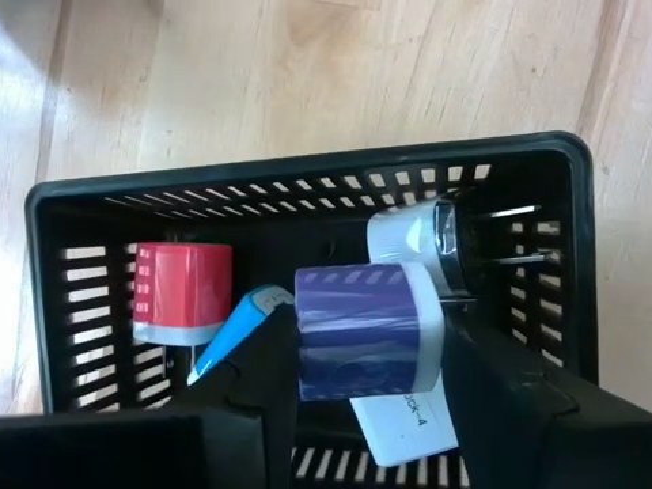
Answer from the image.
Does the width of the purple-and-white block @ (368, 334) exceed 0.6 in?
yes
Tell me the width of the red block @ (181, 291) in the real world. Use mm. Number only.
32
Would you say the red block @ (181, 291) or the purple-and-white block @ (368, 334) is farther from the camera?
red block
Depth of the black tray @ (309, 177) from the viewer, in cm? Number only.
11
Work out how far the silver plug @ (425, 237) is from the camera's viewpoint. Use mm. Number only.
117
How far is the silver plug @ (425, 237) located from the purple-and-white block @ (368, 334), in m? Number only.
0.04
